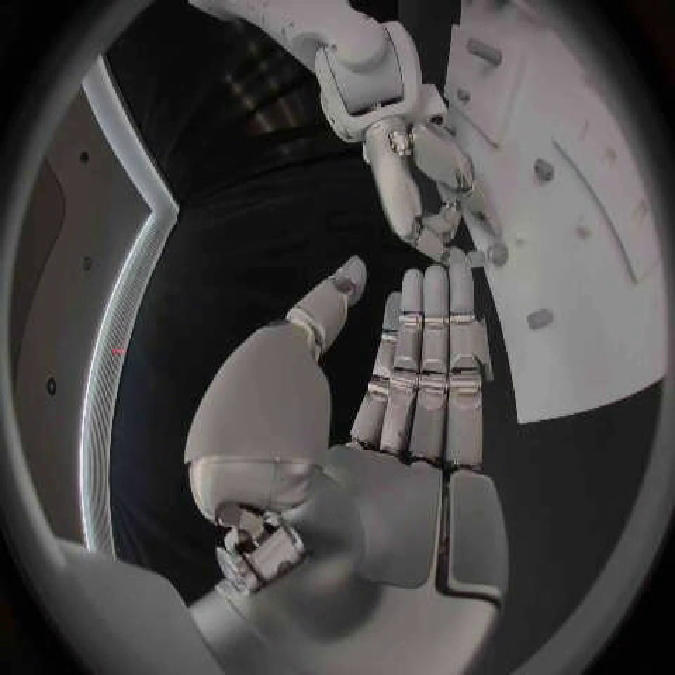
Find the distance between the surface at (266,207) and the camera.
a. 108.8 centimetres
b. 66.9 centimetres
a
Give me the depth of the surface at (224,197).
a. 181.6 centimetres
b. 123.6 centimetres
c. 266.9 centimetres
b
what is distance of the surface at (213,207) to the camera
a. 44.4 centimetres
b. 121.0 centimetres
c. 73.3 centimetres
b
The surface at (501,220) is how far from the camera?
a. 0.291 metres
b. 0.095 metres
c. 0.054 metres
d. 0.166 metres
d
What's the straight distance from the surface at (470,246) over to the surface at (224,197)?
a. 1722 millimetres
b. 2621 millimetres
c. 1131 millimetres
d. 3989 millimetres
a
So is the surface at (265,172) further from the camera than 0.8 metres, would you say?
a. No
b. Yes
b
